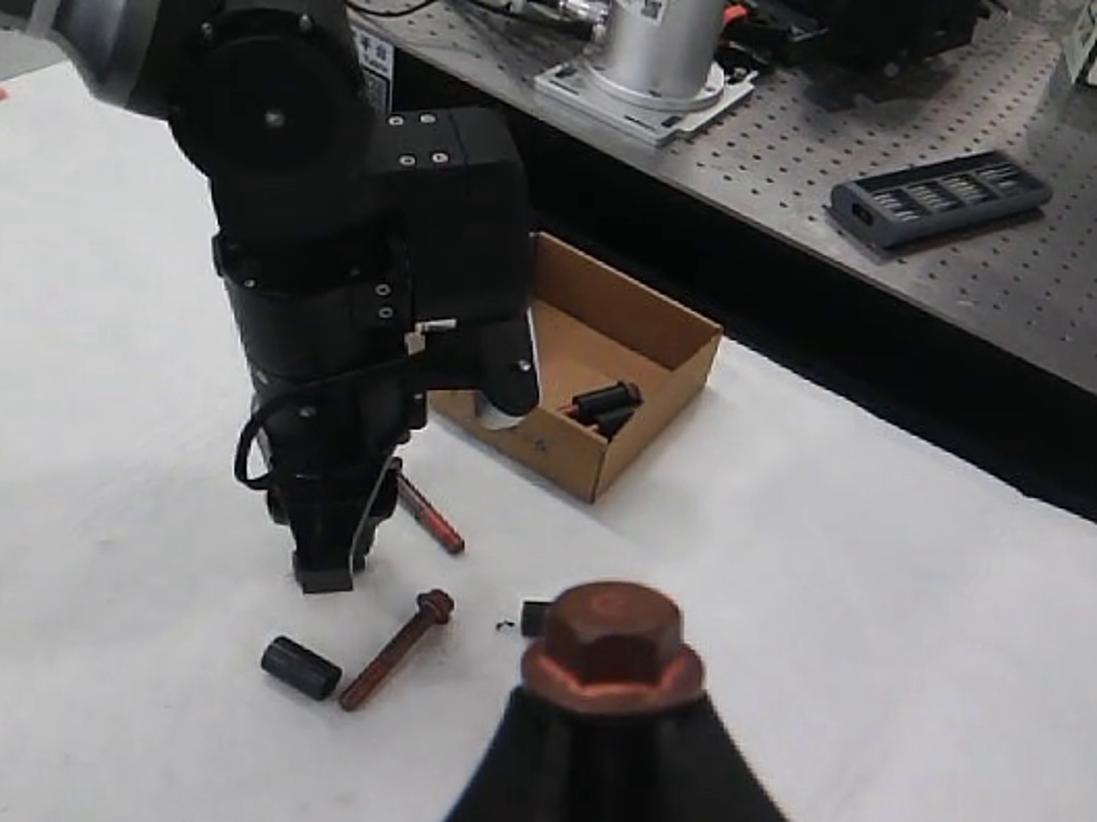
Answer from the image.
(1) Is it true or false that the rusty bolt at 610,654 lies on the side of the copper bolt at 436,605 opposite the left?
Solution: True.
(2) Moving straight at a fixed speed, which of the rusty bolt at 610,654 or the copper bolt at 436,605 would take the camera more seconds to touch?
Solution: The copper bolt.
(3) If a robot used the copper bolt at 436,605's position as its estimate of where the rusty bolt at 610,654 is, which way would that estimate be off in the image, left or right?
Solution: Left.
